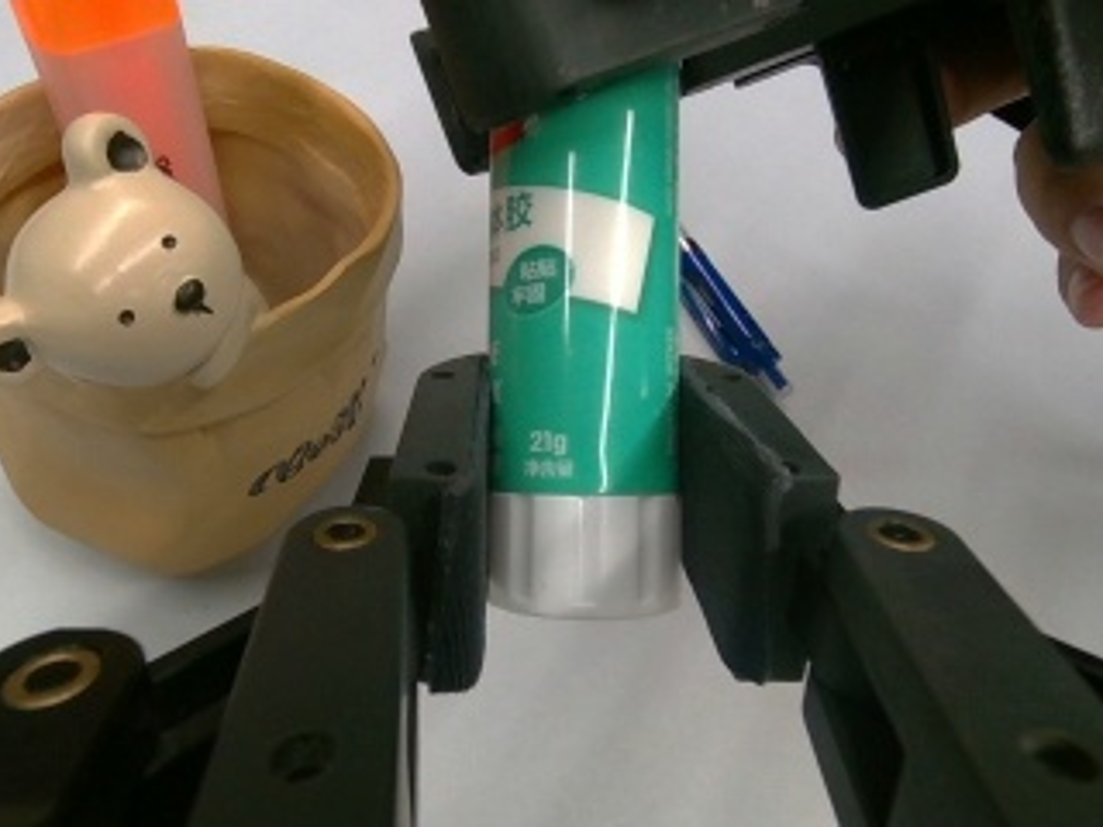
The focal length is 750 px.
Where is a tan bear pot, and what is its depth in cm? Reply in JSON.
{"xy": [174, 470], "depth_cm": 12.8}
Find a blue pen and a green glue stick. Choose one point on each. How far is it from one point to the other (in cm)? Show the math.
Blue pen: at (739, 339), depth ≈ 24.1 cm
Green glue stick: at (584, 253), depth ≈ 8.8 cm
Difference across the image ≈ 6.2 cm
Depth difference = 24.1 - 8.8 = 15.3 cm
Straight-line distance = √(difference across the image² + depth difference²) = √(6.2² + 15.3²) = 16.5 cm
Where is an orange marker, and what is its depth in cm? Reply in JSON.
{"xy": [108, 43], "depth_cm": 12.0}
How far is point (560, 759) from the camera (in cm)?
16.8
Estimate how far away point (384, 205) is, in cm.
13.5
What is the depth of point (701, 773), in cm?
17.5
